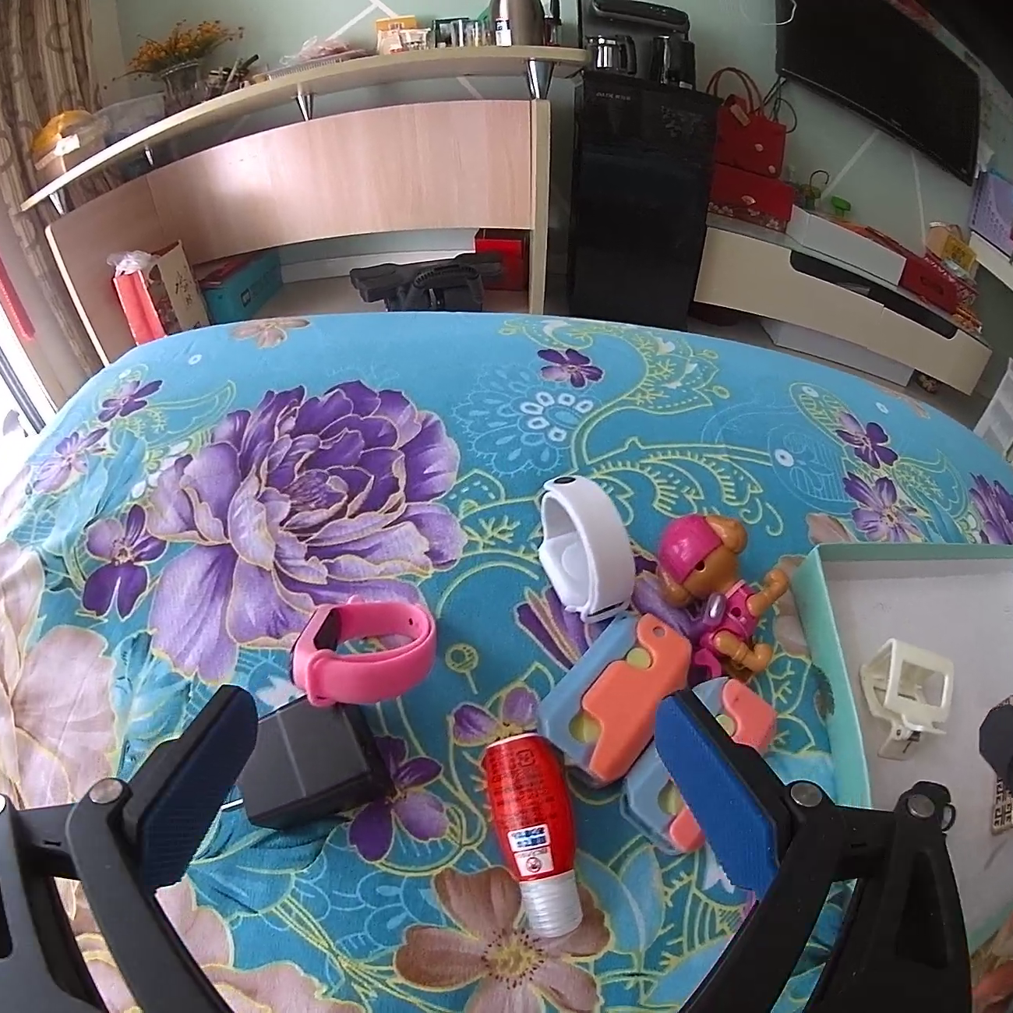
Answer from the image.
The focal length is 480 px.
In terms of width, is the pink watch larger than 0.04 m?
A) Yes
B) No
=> A
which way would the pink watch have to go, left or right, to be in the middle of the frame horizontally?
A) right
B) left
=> A
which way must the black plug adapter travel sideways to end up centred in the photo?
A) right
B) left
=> A
